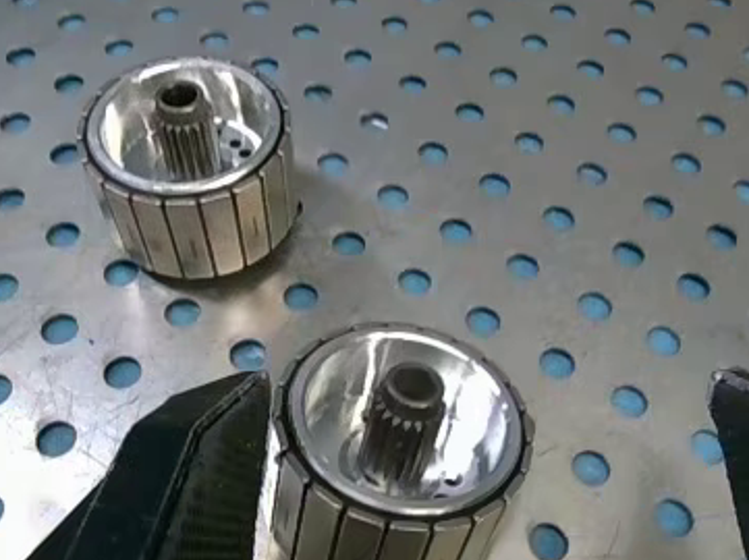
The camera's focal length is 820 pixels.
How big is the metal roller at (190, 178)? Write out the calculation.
Actual span ≈ 4.1 cm
Endpoints: (176, 59), (203, 277)
Span in pixels = √((203 - 176)² + (277 - 59)²) = 220 px
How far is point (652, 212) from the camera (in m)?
0.175
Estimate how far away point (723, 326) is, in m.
0.158
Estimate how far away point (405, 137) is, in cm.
17.9
